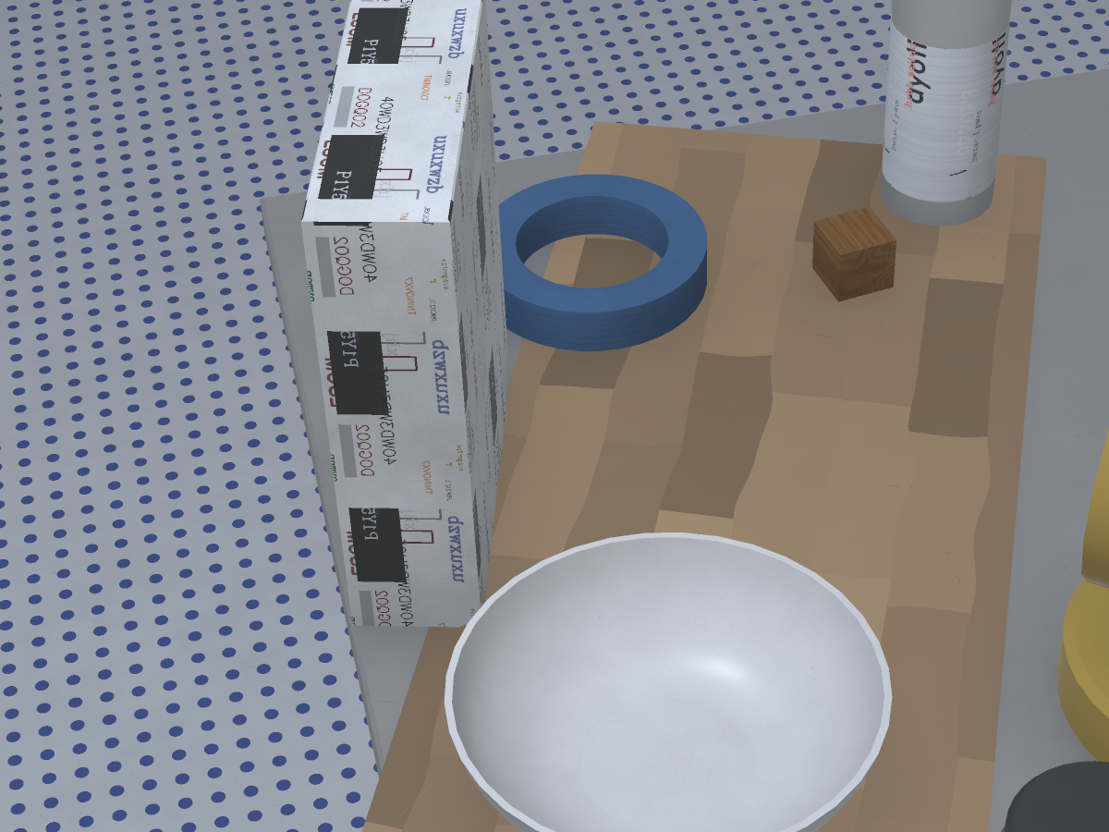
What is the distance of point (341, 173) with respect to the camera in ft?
3.143

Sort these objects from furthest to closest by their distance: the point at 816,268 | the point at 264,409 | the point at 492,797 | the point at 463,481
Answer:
the point at 264,409 → the point at 816,268 → the point at 463,481 → the point at 492,797

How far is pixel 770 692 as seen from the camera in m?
1.027

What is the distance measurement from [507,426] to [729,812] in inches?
10.12

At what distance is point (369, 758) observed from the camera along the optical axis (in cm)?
215.4

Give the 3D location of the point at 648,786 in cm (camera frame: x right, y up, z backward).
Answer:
(3.7, -14.8, -99.9)

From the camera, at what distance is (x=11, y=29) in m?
3.076

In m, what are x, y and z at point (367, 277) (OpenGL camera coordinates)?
(-0.071, 0.053, -0.952)

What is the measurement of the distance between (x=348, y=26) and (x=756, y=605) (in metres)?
0.294

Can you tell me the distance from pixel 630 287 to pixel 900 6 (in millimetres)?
189

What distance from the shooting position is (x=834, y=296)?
123.7 centimetres

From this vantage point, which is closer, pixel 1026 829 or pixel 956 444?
pixel 1026 829

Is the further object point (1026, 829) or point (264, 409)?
point (264, 409)

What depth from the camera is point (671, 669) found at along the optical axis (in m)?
1.043

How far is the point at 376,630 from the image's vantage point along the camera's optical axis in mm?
1077

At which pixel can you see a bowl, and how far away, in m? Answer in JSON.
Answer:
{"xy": [668, 691], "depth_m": 1.037}

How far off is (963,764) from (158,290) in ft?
5.842

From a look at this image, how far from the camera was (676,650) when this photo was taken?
104.6 cm
